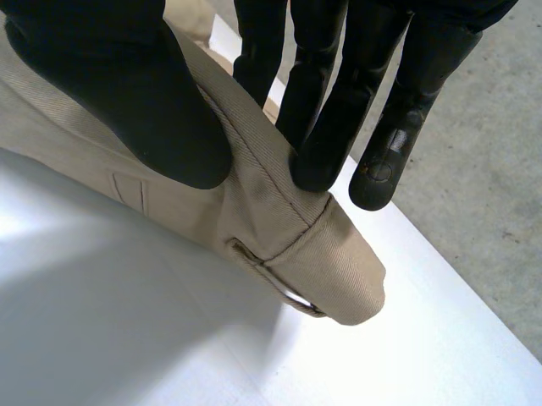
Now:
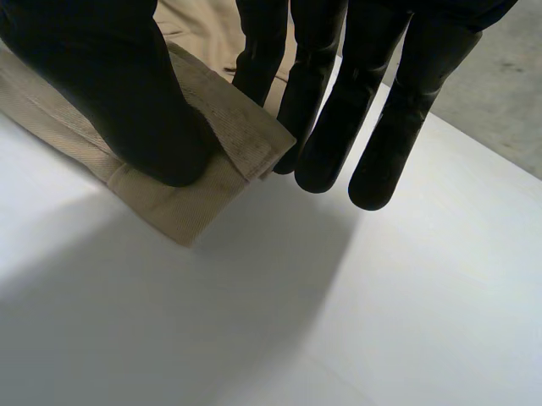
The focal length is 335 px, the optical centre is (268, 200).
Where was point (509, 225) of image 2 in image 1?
[484, 381]
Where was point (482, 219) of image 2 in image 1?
[463, 370]
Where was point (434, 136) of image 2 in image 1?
[435, 276]
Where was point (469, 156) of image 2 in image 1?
[461, 302]
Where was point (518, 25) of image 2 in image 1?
[522, 207]
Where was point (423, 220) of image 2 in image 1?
[415, 361]
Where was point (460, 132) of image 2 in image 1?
[457, 275]
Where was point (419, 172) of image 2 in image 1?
[419, 311]
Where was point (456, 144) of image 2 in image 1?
[453, 287]
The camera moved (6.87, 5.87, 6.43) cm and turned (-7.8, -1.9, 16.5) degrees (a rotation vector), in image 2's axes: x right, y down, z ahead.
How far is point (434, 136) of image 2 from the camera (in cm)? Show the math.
In image 1: (435, 276)
Lens distortion: small
With the camera's turn undone = (435, 276) rotated by (7.8, 1.9, -16.5) degrees = (455, 179)
Disparity in y = 179 - 136 = 43 px
Pixels from centre = 179 - 200 = -21 px
Depth = (focal length * move down - pixels from centre * move ahead) / disparity = (335 * 5.87 - (-21) * 6.43) / 43 = (1966.45 - (-135.03)) / 43 = 2101.48 / 43 = 48.9 cm
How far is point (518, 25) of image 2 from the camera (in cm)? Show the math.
In image 1: (522, 207)
Lens distortion: small
With the camera's turn undone = (522, 207) rotated by (7.8, 1.9, -16.5) degrees = (530, 83)
Disparity in y = 83 - 25 = 58 px
Pixels from centre = 83 - 200 = -117 px
Depth = (focal length * move down - pixels from centre * move ahead) / disparity = (335 * 5.87 - (-117) * 6.43) / 58 = (1966.45 - (-752.31)) / 58 = 2718.76 / 58 = 46.9 cm
